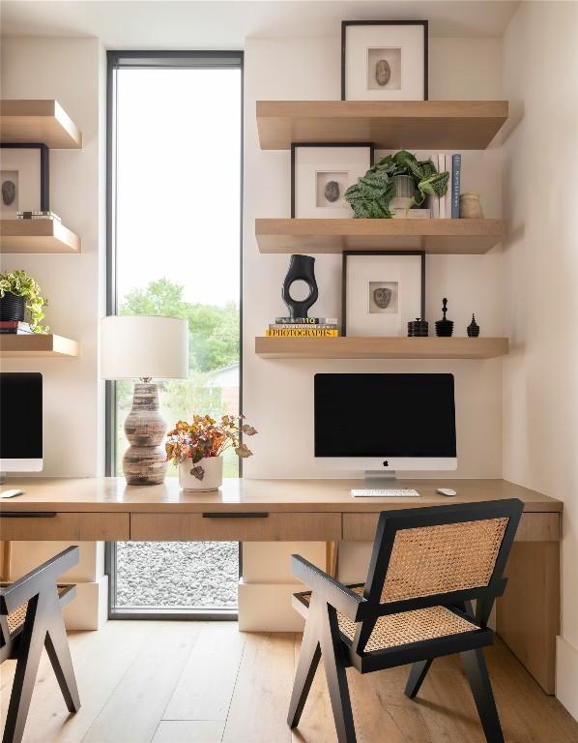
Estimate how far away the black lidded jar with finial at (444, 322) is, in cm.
268.8
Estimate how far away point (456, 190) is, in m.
2.60
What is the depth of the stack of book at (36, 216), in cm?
265.0
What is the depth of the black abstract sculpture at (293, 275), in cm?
271.9
